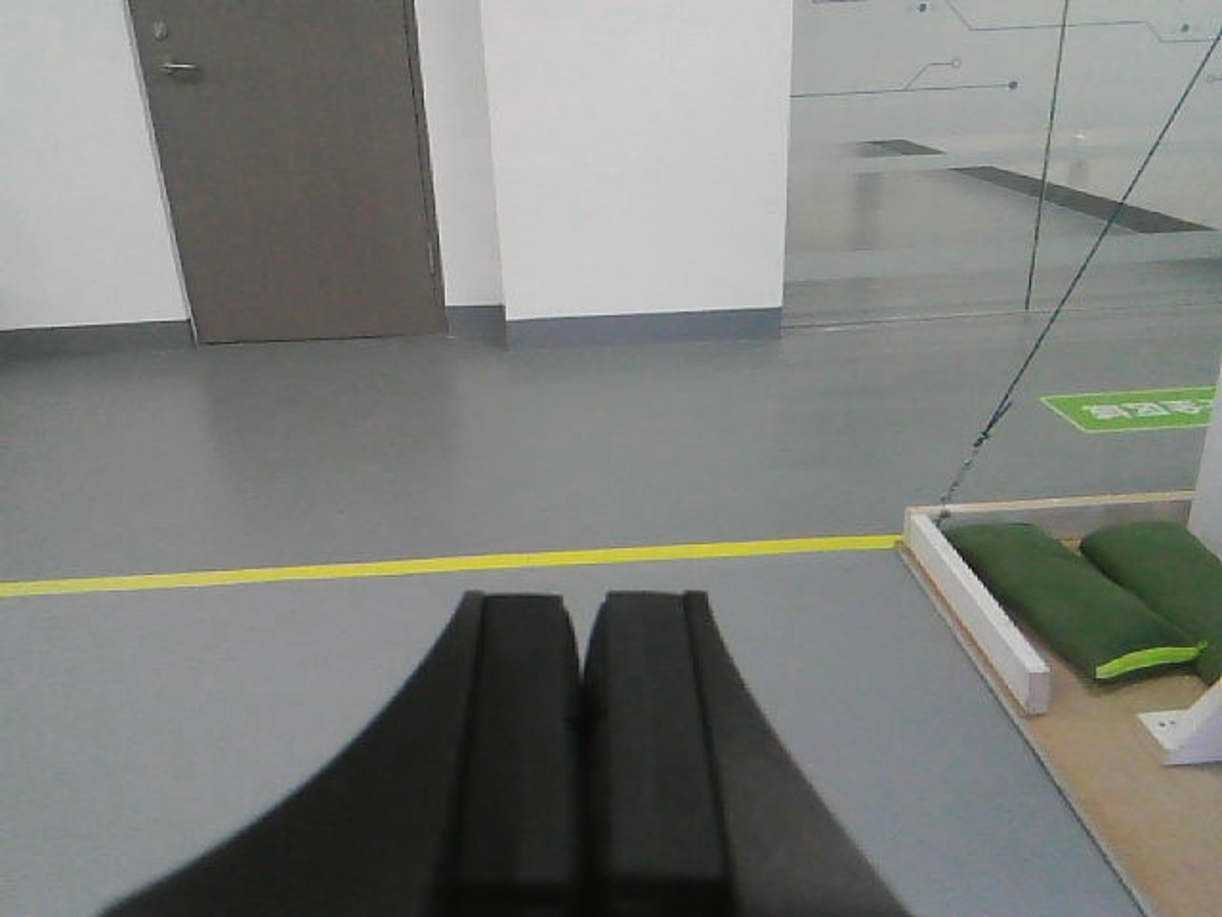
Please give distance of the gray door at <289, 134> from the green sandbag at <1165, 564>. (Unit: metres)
around 2.81 metres
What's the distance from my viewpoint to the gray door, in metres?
around 3.20 metres
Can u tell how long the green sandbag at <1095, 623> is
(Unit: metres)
around 0.41 metres
